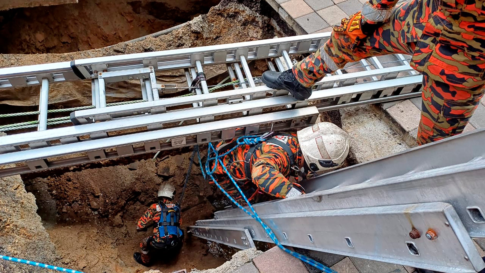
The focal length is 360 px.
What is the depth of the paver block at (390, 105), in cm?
390.2
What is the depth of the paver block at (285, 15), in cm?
475.0
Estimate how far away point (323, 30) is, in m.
4.504
